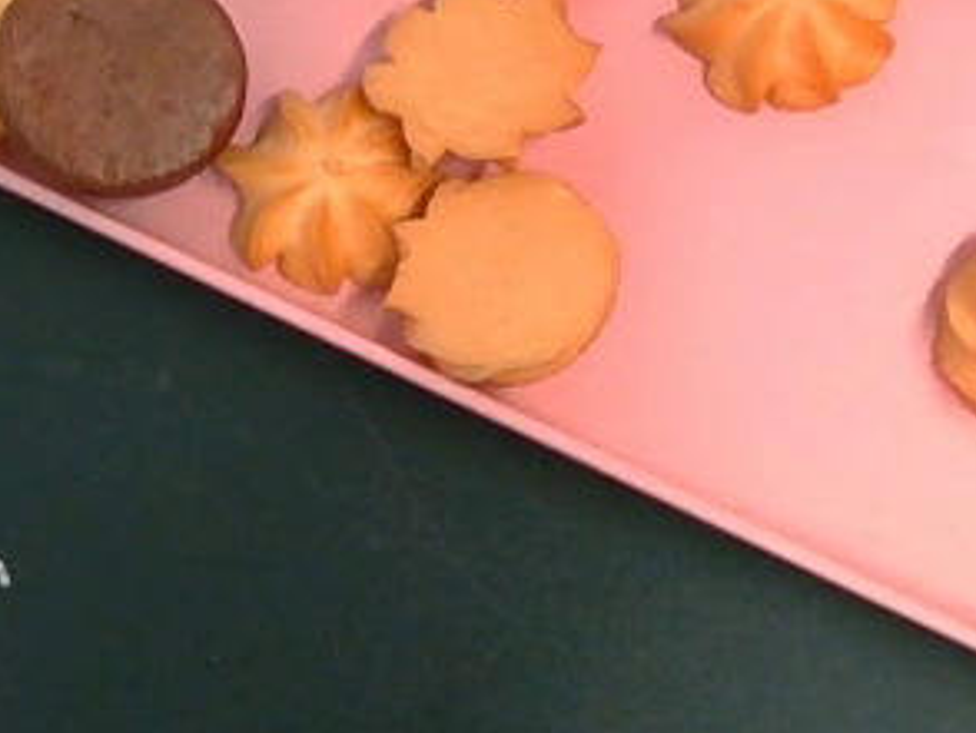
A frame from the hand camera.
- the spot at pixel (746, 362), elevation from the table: 0.0 in
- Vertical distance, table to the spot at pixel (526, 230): 0.7 in
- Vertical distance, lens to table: 10.0 in
